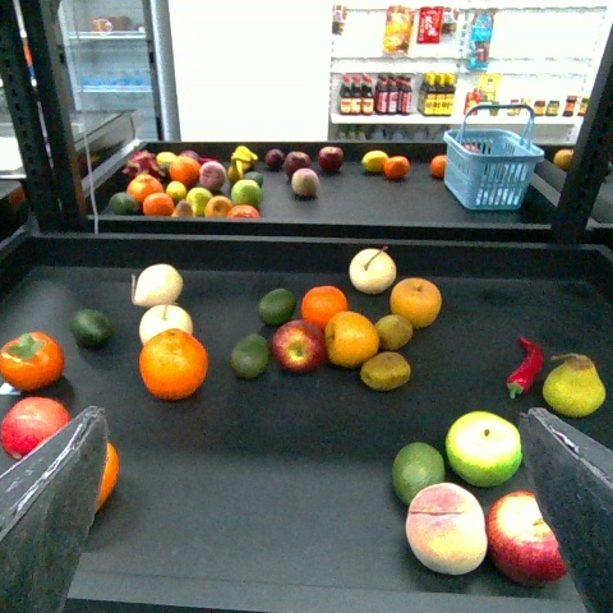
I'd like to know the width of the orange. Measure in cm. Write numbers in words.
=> eight centimetres
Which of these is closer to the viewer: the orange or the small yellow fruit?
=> the orange
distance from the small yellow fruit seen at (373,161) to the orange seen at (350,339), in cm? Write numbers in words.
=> one hundred eight centimetres
